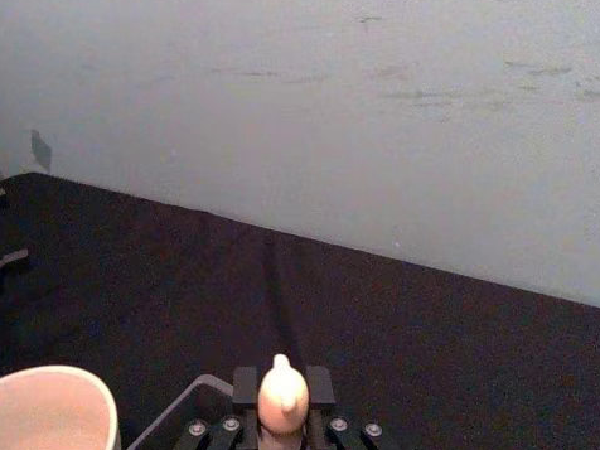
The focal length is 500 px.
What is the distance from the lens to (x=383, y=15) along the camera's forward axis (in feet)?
1.24

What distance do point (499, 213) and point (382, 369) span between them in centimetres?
15.8

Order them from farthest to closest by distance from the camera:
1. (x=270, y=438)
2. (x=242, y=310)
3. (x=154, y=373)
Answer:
(x=242, y=310), (x=154, y=373), (x=270, y=438)

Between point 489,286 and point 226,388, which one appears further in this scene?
point 489,286

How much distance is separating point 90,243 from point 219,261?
0.19 meters

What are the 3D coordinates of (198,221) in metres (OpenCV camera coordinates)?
(-0.123, -0.004, 0.594)

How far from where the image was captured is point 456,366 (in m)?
0.36

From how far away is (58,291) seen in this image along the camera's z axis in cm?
51.1

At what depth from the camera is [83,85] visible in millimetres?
632

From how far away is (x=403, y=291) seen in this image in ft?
1.44

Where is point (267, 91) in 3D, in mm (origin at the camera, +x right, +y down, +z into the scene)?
(-31, -128, 475)

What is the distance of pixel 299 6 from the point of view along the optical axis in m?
0.41

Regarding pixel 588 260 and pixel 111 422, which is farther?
pixel 588 260

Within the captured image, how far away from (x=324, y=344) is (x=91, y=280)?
0.904ft

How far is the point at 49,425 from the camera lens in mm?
316

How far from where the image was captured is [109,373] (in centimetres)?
39.4

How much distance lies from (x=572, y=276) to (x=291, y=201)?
0.26m

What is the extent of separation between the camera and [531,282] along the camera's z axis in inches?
16.83

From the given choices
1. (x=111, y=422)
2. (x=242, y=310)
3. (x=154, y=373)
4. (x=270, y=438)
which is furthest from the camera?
(x=242, y=310)

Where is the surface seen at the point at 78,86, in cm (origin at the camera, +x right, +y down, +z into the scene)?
(-29.7, -18.6, 64.1)

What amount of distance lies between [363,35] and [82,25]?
0.37m

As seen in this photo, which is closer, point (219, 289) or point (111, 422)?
point (111, 422)

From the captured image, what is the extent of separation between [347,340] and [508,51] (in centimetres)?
24.0
